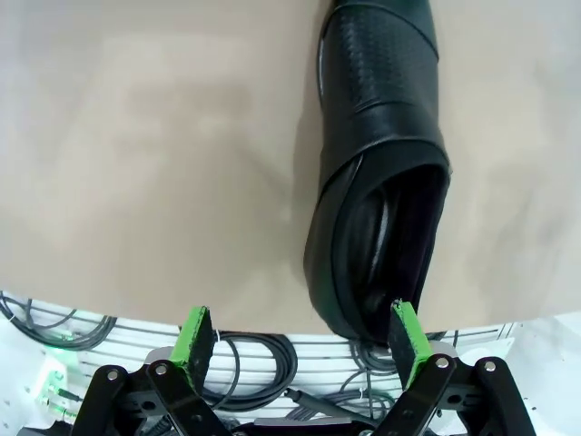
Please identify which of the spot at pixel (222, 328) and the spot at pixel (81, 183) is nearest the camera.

spot at pixel (81, 183)

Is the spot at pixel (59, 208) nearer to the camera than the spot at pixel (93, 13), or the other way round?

spot at pixel (93, 13)

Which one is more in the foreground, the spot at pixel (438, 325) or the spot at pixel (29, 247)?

spot at pixel (29, 247)

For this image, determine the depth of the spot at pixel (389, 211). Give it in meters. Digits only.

0.189

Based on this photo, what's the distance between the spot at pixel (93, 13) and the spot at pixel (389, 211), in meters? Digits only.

0.246

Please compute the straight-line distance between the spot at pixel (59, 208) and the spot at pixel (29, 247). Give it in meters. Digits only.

0.052

